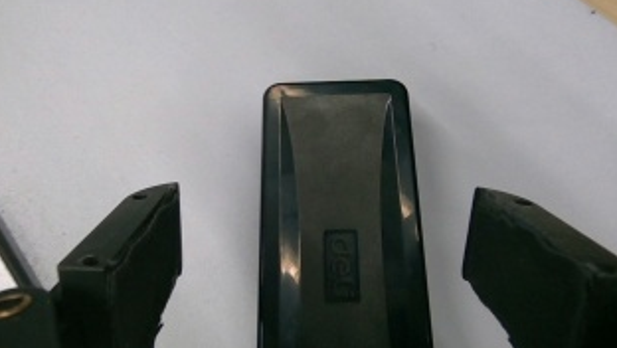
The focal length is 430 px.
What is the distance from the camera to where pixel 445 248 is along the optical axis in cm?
15.4

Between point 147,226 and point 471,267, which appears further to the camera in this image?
point 471,267

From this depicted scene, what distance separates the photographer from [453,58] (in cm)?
18.0

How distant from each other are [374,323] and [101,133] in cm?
13.0

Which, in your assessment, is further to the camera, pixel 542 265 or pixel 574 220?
pixel 574 220

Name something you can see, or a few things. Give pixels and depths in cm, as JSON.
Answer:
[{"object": "eraser", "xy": [345, 260], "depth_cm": 12.6}]

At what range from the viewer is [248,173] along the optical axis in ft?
0.54

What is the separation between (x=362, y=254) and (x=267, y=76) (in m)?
0.09

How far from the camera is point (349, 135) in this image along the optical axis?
139mm

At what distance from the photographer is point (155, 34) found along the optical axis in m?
0.19

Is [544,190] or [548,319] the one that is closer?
[548,319]

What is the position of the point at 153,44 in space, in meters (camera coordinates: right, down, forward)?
(-0.069, -0.058, 0.187)

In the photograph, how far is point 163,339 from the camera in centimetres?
14.5

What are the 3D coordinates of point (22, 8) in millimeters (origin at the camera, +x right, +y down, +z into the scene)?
(-137, -80, 198)

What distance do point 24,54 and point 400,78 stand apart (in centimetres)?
16.8

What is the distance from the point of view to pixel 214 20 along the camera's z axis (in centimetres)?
19.0

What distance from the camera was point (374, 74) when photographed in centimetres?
17.8

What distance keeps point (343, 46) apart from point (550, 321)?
0.14 metres
